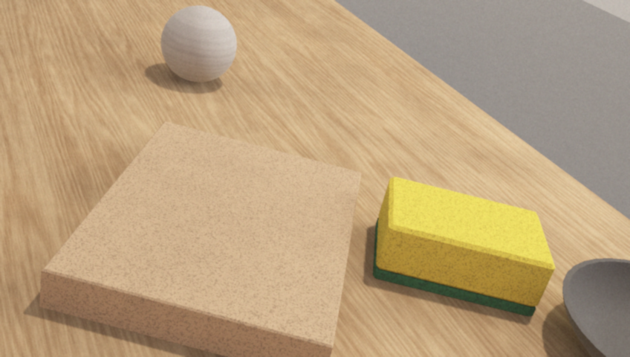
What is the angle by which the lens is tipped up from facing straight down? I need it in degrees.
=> 62
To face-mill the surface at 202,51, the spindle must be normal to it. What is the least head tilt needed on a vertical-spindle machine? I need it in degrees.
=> 79
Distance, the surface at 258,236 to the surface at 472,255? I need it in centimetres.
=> 10.7
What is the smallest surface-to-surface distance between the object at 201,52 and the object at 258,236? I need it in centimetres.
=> 9.5
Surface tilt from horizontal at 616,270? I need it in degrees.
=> 60
